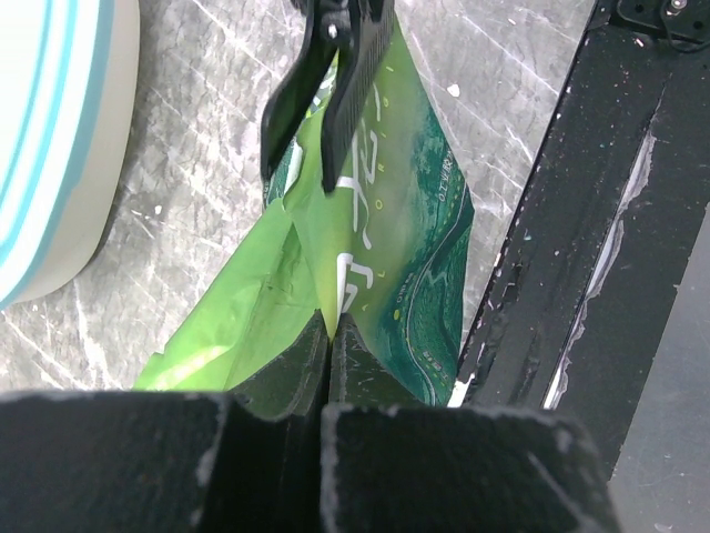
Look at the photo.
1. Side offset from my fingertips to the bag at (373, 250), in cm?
1.3 right
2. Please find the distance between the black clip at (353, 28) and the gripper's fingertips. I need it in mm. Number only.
88
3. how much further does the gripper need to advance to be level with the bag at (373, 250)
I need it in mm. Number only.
22
